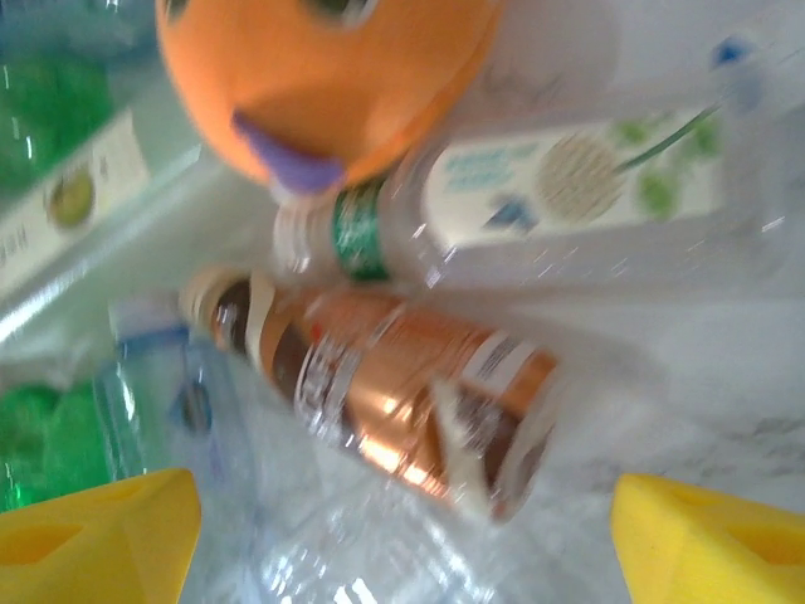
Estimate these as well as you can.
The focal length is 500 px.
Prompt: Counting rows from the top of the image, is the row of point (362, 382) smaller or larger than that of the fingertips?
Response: The row number is smaller for point (362, 382).

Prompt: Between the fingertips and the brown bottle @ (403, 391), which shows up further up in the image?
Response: In the image, the brown bottle @ (403, 391) appears further up.

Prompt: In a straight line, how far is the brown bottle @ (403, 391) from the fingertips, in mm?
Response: About 55 mm straight-line.

